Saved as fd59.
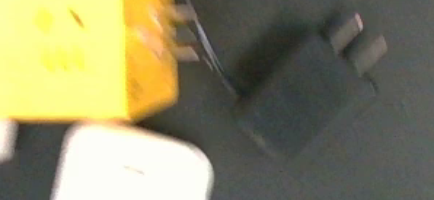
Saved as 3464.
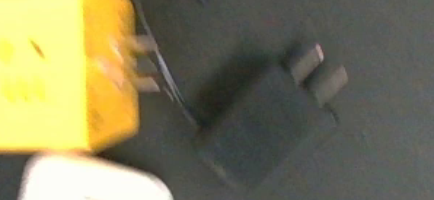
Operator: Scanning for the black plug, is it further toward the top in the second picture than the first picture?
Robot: No
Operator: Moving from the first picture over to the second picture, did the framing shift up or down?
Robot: Up
